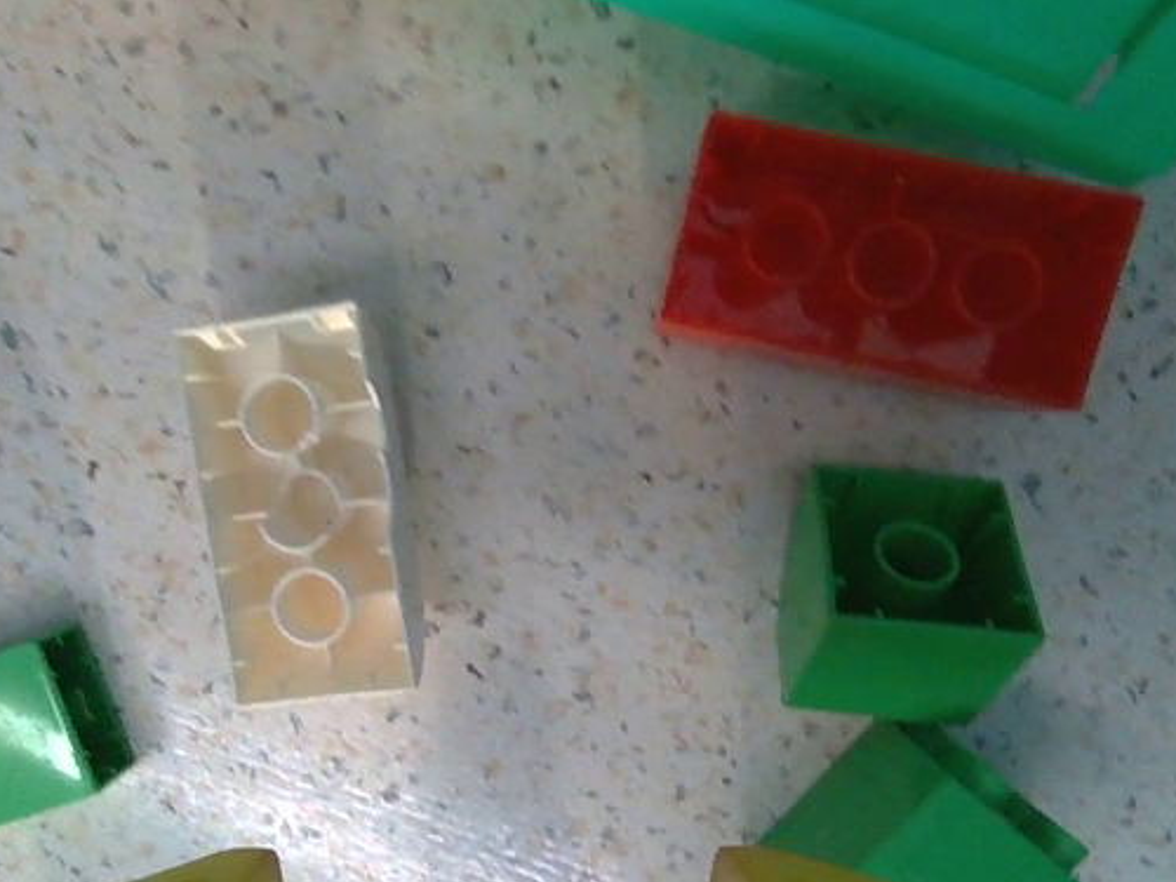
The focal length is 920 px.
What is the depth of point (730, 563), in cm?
16.8
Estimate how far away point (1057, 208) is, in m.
0.134
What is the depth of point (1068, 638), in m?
0.163
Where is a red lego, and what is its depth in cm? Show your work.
Location: (840, 250)
Edge pixels: (684, 221), (1108, 307)
Span in pixels = sqrt((1108 - 684)^2 + (307 - 221)^2) = 433 px
Physical span ≈ 6.4 cm
Distance from the camera = focal length * physical span / span in pixels = 920 * 6.4 / 433 = 13.6 cm
